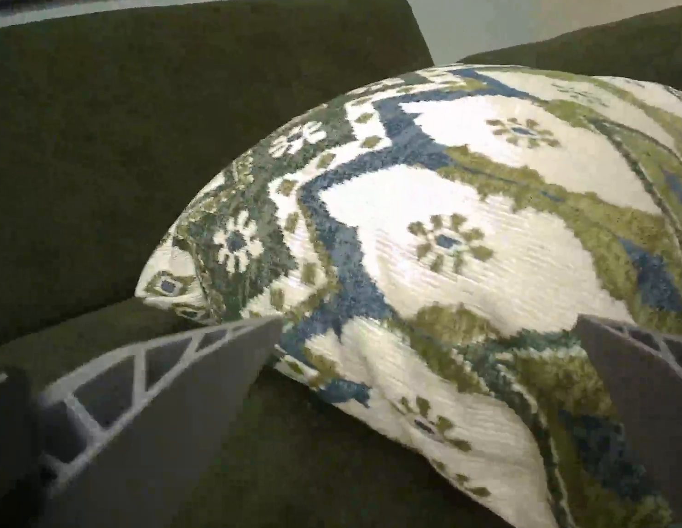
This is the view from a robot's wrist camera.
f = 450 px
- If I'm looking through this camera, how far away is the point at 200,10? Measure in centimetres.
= 72.5
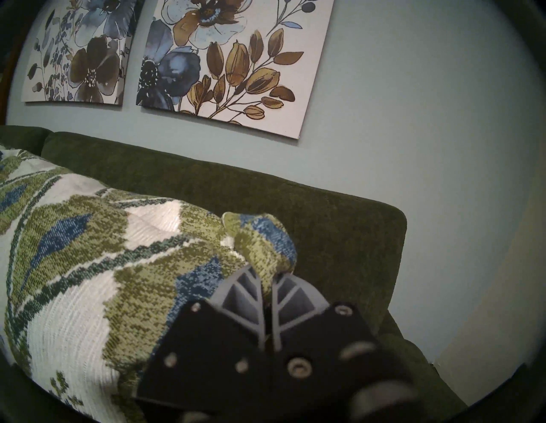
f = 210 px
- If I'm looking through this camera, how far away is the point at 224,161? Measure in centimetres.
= 76.1
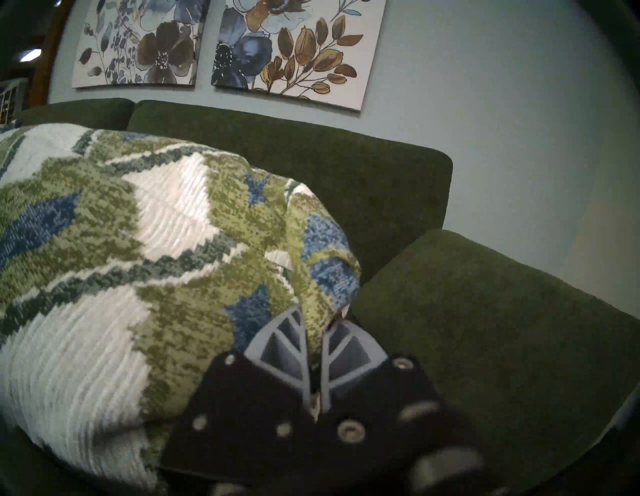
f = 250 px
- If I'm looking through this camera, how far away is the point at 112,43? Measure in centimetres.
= 82.8
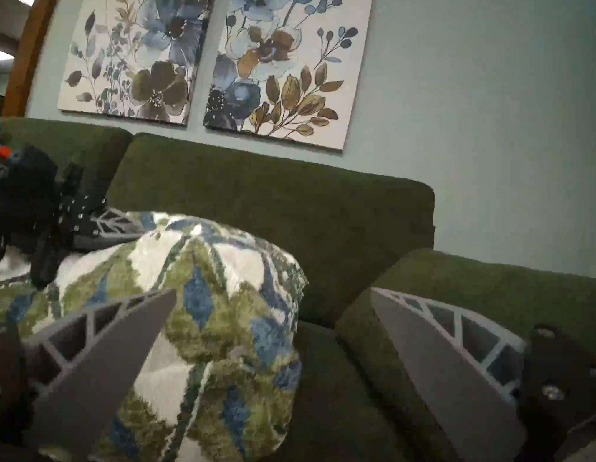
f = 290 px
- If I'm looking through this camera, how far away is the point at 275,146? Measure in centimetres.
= 118.3
